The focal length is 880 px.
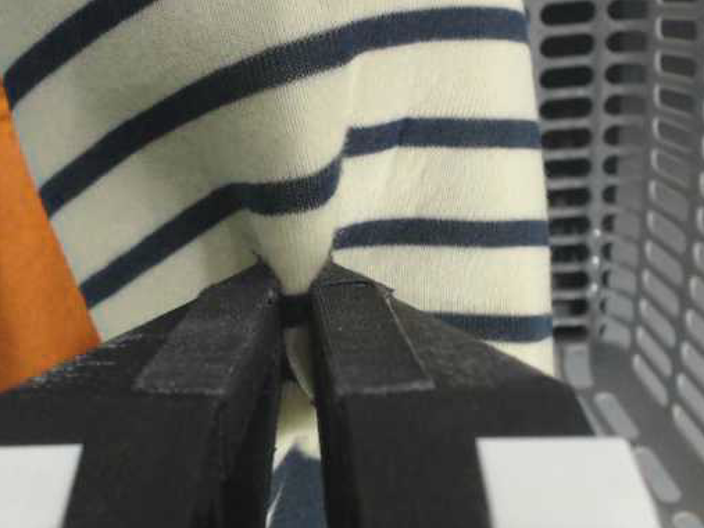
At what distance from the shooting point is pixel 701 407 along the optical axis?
0.364 m

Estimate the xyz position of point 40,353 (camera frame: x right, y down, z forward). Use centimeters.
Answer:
(-11.5, 3.3, 32.3)

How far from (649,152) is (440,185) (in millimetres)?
231

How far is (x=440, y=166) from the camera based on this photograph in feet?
0.573

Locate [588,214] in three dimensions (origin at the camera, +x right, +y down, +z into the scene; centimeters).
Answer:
(10.6, -2.2, 40.0)

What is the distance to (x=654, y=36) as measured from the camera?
1.170ft

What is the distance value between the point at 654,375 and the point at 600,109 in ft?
0.393

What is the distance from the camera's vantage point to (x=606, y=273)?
0.423 meters

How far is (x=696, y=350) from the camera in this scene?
35.6 cm

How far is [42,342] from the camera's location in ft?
1.057

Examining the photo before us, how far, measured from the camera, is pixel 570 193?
40.5 cm

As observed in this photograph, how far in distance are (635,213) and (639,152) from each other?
29mm

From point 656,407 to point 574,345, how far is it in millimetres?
55

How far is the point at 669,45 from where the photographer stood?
345 mm

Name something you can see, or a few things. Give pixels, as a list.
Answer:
- striped toe cover [260, 91]
